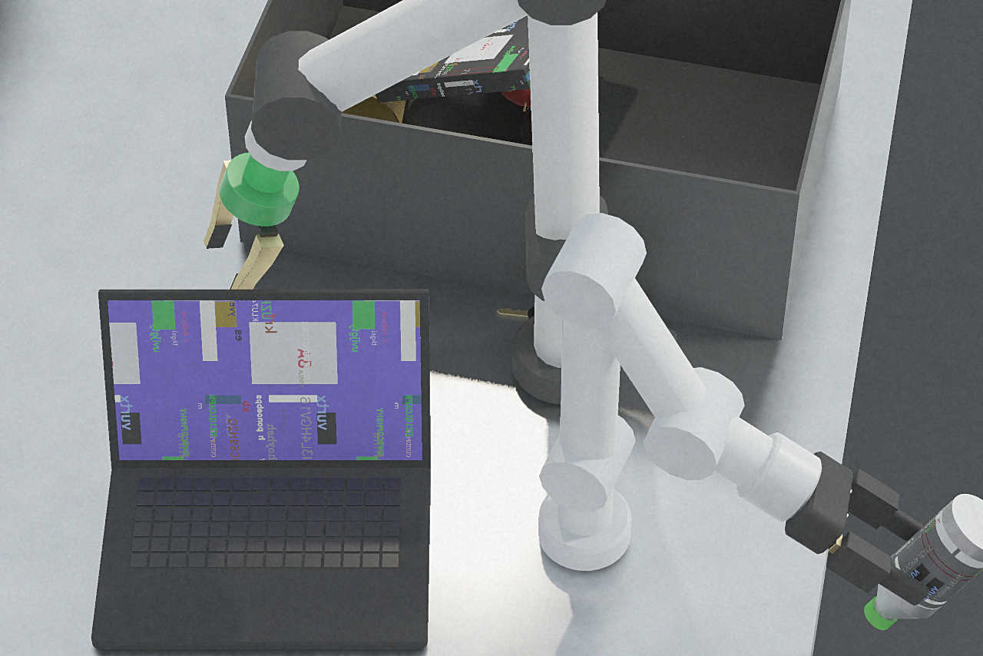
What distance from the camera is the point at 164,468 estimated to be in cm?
266.7

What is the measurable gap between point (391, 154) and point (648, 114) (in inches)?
16.09

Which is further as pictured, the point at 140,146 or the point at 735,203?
the point at 140,146

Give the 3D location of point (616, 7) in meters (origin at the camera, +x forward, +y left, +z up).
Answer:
(3.039, -0.144, 0.369)

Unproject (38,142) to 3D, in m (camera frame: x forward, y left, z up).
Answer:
(2.994, 0.514, 0.210)

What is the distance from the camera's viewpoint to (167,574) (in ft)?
8.466

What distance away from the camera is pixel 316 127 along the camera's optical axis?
8.055ft

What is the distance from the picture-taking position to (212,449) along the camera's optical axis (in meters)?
2.658

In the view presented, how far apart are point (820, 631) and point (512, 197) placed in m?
0.887

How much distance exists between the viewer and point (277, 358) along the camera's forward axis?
8.566 ft

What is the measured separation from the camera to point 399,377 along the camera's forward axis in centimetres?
262.0

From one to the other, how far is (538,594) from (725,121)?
0.693 meters

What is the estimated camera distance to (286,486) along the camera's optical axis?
2.651 metres

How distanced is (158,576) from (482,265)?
506 millimetres

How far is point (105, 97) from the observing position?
3.043 metres

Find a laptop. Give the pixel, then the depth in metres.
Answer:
[266,469], 2.666 metres

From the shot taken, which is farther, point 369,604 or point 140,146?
point 140,146

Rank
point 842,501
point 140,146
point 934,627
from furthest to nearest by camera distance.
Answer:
point 934,627 > point 140,146 > point 842,501
